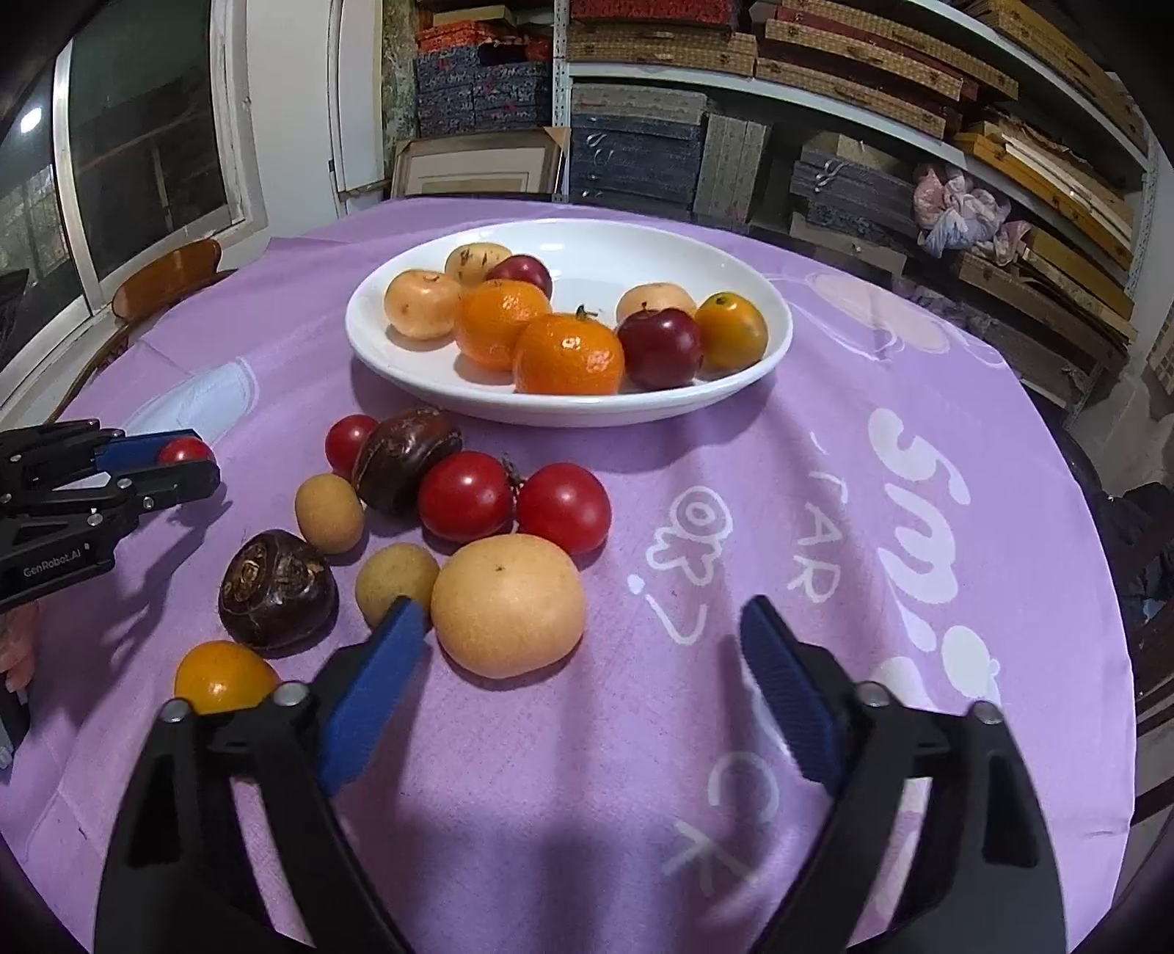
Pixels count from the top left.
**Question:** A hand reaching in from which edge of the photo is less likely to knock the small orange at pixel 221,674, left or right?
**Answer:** right

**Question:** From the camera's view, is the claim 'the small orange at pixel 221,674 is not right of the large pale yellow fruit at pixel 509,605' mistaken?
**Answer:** no

